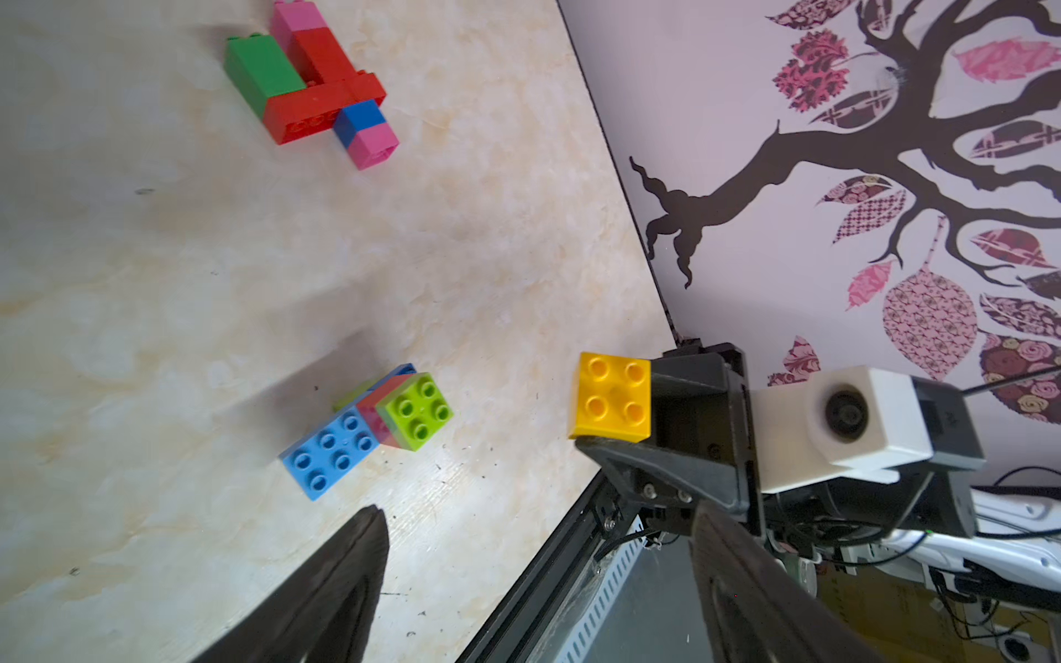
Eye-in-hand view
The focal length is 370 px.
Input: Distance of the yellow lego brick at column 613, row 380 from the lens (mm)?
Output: around 163 millimetres
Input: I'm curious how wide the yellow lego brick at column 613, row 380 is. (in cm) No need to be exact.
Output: around 3 centimetres
